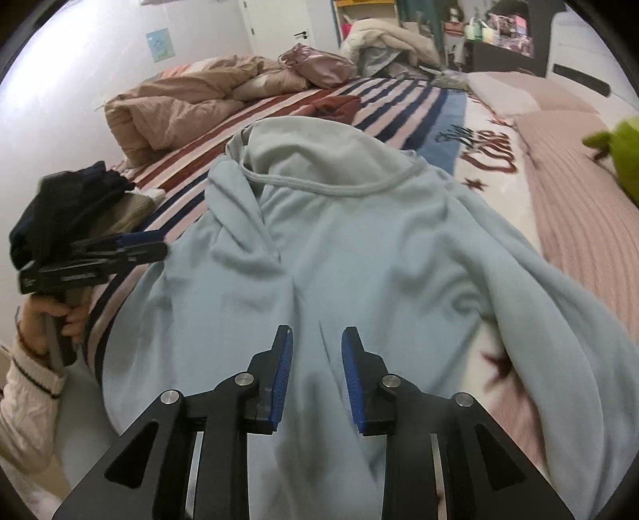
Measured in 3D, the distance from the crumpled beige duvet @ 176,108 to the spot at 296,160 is 64.6 cm.
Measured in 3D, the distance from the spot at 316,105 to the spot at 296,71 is 77.7 cm.
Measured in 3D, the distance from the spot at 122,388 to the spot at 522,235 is 39.9 cm.
